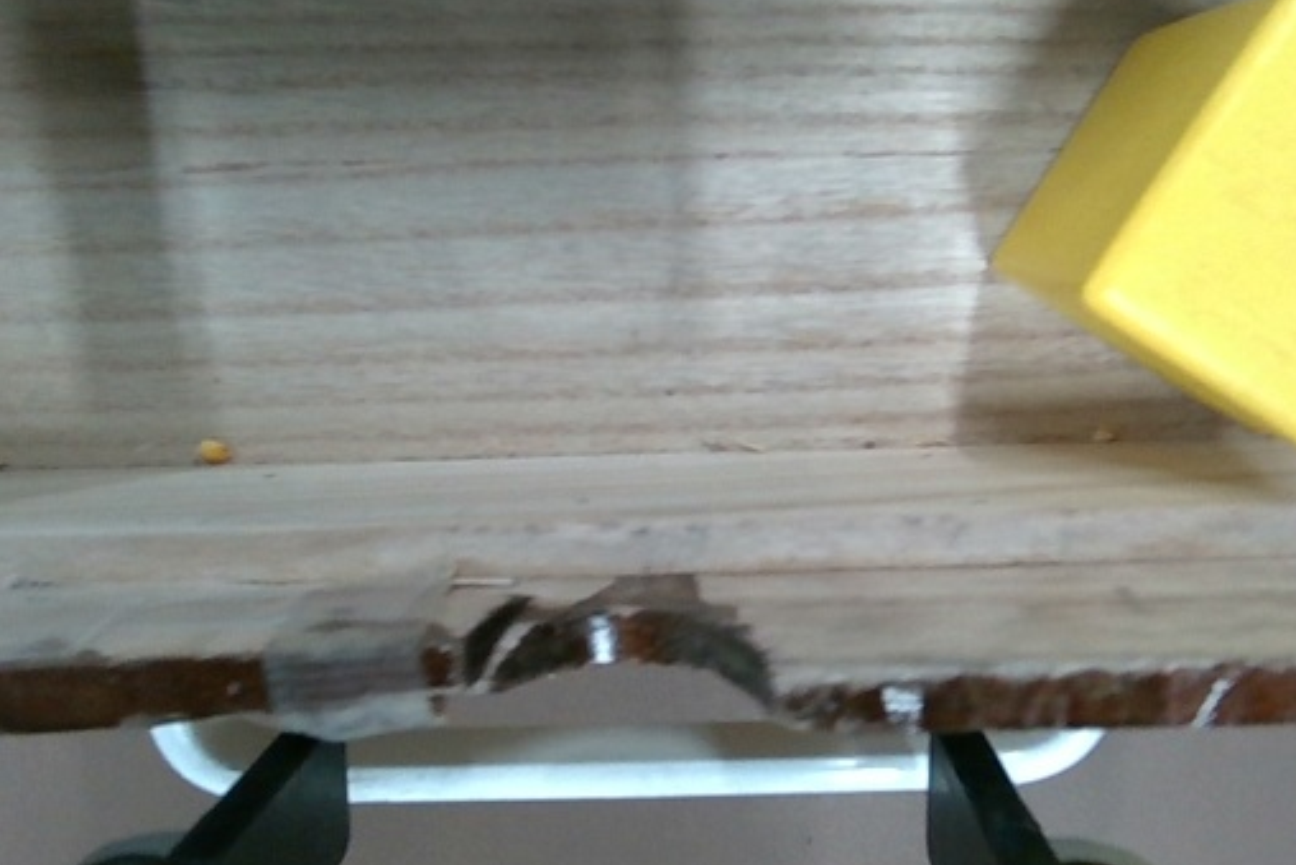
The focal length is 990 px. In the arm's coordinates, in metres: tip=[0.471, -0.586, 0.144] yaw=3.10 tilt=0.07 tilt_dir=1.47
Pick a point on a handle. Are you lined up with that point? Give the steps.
Handle: pixel (616, 764)
Where the gripper would land: (637, 777)
Gap right in the image ≈ -0.003 m
Gap up in the image ≈ 0.003 m
Image right, in the arm's axes = (cos(yaw), sin(yaw)) = (cos(3.10), sin(3.10)) = (-0.999, 0.042)
Image up, in the arm's axes = (-sin(yaw), cos(yaw)) = (-0.042, -0.999)
Move = gap right · image right + gap up · image up = -0.003 · (-0.999, 0.042) + 0.003 · (-0.042, -0.999) = (0.003, -0.003) m
New position = tip + move = (0.471, -0.586) + (0.003, -0.003) = (0.474, -0.589) m
Distance to move = √(0.003² + (-0.003)²) = 0.004 m
Lined up (within 0.02 m)? 0.004 < 0.02, so yes
